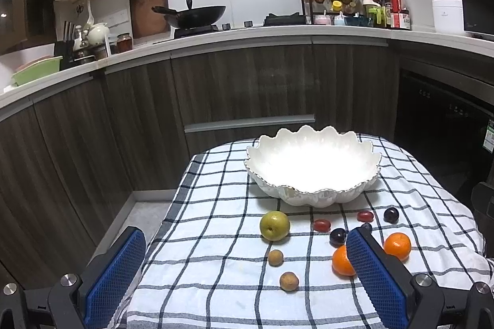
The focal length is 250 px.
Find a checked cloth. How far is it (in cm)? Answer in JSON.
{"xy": [207, 327], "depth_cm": 24.4}
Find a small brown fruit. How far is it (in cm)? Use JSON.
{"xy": [289, 282], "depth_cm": 27.9}
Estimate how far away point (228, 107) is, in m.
1.031
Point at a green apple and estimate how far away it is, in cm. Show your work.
Pixel: (273, 223)
Opposite edges: (259, 226), (289, 226)
Apparent size = 289 − 259 = 30 px
Actual size ≈ 4.6 cm
Distance = focal length × actual size / apparent size = 250 × 4.6 / 30 = 38.3 cm
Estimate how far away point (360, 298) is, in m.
0.251
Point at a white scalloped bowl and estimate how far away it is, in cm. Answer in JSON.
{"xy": [311, 167], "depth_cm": 55.4}
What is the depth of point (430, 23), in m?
0.770
